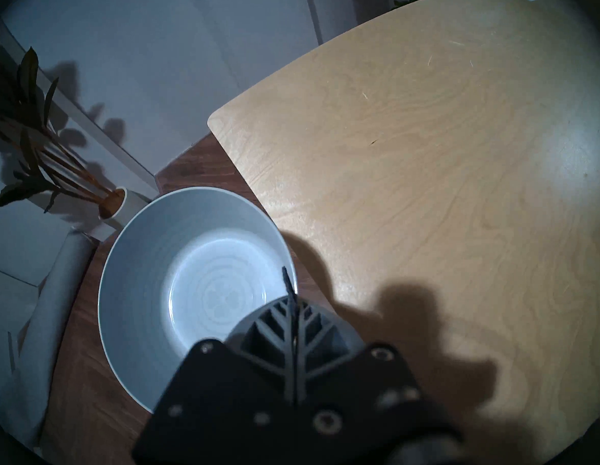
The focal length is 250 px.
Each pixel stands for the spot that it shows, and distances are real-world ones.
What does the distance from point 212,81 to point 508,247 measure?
1630 mm

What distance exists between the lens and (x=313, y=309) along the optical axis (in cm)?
10.4

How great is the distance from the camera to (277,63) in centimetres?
130.9

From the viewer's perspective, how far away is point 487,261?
15.8cm

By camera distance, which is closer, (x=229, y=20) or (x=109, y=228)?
(x=229, y=20)

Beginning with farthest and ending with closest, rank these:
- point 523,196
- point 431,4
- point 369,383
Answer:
point 431,4 → point 523,196 → point 369,383

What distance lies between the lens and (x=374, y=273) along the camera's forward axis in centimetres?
17.4

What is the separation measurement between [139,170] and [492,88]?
1.640 meters

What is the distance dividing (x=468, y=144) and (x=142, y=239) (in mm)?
267

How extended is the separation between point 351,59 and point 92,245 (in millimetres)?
1749

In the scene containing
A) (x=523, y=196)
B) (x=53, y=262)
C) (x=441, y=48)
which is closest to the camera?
(x=523, y=196)

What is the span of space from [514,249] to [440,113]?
0.141m

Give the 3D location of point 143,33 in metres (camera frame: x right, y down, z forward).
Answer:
(-0.757, -0.965, 0.978)

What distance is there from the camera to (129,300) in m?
0.145

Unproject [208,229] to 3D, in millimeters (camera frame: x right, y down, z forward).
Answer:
(-64, -2, 169)

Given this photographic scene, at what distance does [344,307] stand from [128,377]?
137 millimetres

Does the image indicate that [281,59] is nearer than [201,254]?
No

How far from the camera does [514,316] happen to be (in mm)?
139

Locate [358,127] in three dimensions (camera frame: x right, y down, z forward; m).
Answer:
(0.058, -0.103, 0.237)

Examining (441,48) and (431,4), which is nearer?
(441,48)

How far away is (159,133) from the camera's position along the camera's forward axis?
4.553ft

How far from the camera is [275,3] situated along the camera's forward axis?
1063mm

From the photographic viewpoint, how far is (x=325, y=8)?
1360mm
